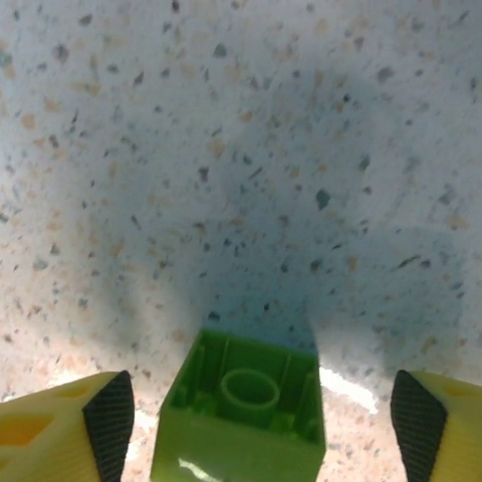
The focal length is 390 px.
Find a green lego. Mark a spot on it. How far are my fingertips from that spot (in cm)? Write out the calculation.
Where the fingertips would meet: pixel (262, 391), depth ≈ 9.3 cm
Green lego: pixel (242, 421), depth ≈ 7.8 cm
Ahead = object depth - fingertip depth = 7.8 - 9.3 = -1.5 cm
Right of the fingertips ≈ -0.4 cm
Down from the fingertips ≈ 0.0 cm
Distance = √(ahead² + right² + down²) = √((-1.5)² + (-0.4)² + 0.0²) = 1.6 cm
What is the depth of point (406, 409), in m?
0.085
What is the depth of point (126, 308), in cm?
10.3
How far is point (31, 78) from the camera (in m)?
0.089
